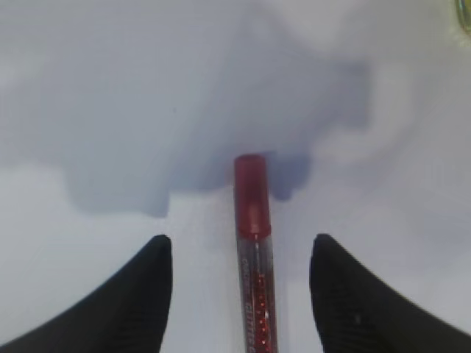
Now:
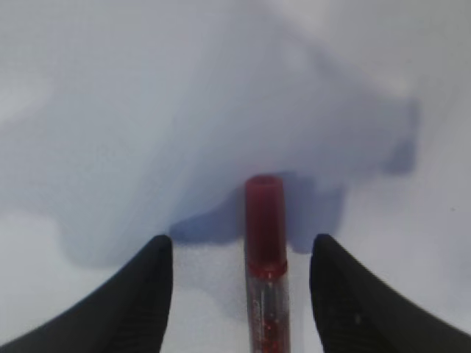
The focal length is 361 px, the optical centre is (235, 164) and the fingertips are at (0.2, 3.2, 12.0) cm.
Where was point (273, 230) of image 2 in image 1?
[258, 199]
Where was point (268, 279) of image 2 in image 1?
[255, 240]
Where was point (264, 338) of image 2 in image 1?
[253, 290]
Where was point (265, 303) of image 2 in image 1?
[252, 260]
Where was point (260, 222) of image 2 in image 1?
[247, 192]
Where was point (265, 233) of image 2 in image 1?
[251, 202]
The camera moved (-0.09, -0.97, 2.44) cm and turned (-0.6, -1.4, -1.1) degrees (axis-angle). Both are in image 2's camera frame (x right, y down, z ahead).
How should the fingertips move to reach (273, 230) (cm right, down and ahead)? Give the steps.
In image 1: (258, 199)
Lens distortion: small
Without the rotation = (258, 199) rotated by (0.6, 1.4, 1.1) degrees = (266, 196)
Shift in y = 196 - 230 = -34 px
Pixels from centre = 196 - 164 = 32 px
Depth = (focal length * move down - pixels from centre * move ahead) / shift = (361 * (-0.97) - 32 * 2.44) / (-34) = (-350.17 - 78.08) / (-34) = -428.25 / (-34) = 12.6 cm
Right of the camera = (x - centre x) * depth / focal length = (273 - 235) * 12.6 / 361 = 1.3 cm
Down from the camera = (y - centre y) * depth / focal length = (230 - 164) * 12.6 / 361 = 2.3 cm
Offset = (right, down, depth) - fingertips = (1.3, 2.3, 12.6) - (0.2, 3.2, 12.0) = (1.1, -0.9, 0.6) cm
Between the fingers? maybe
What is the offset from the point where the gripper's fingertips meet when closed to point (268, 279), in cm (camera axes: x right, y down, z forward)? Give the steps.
In image 1: (255, 240)
Lens distortion: small
Without the rotation = (255, 240) rotated by (0.6, 1.4, 1.1) degrees = (262, 237)
Shift in y = 237 - 279 = -42 px
Pixels from centre = 237 - 164 = 73 px
Depth = (focal length * move down - pixels from centre * move ahead) / shift = (361 * (-0.97) - 73 * 2.44) / (-42) = (-350.17 - 178.12) / (-42) = -528.29 / (-42) = 12.6 cm
Right of the camera = (x - centre x) * depth / focal length = (268 - 235) * 12.6 / 361 = 1.2 cm
Down from the camera = (y - centre y) * depth / focal length = (279 - 164) * 12.6 / 361 = 4.0 cm
Offset = (right, down, depth) - fingertips = (1.2, 4.0, 12.6) - (0.2, 3.2, 12.0) = (1.0, 0.8, 0.6) cm
Between the fingers? yes
